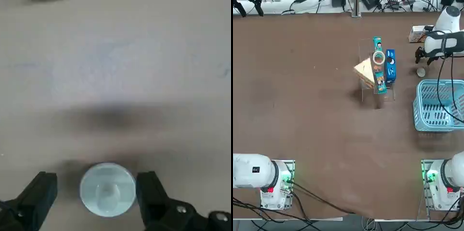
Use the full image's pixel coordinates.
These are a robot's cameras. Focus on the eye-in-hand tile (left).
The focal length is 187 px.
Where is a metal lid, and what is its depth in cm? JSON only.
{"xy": [107, 189], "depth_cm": 20.5}
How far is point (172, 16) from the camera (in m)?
0.183
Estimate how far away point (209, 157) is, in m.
0.199
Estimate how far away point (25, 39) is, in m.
0.188
